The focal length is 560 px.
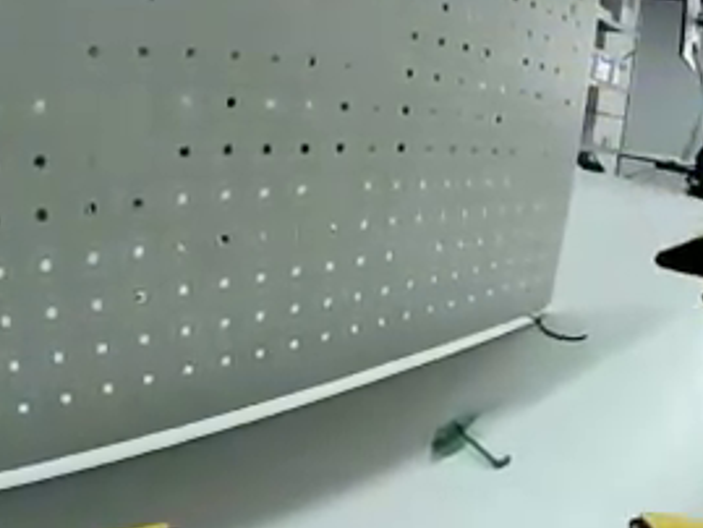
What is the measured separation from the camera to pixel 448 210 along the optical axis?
42.2cm

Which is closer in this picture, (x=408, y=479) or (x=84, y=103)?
(x=84, y=103)

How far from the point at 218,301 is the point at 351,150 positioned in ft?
0.411

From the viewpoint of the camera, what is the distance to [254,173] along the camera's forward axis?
1.018 feet

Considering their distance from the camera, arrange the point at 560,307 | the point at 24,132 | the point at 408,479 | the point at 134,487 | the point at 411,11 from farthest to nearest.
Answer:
the point at 560,307
the point at 411,11
the point at 408,479
the point at 134,487
the point at 24,132

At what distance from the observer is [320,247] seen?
35.7cm

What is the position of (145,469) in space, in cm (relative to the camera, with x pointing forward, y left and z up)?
(30.2, 12.7, -12.2)

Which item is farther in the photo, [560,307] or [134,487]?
[560,307]

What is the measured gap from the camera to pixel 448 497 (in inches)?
11.86

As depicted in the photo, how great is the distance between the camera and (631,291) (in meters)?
0.674

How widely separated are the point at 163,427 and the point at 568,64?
45.2 centimetres

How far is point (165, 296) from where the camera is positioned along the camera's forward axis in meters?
0.299

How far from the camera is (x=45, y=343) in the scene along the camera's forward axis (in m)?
0.260

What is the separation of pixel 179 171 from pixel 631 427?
0.364 metres

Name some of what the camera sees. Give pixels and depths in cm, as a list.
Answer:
- loose green hook (463,440): 35.6 cm
- white perforated metal board (121,129): 25.4 cm

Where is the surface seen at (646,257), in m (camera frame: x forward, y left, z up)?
(0.856, -0.505, 0.013)

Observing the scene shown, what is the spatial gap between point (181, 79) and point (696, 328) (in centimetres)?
61.2

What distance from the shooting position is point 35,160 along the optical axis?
0.231 meters
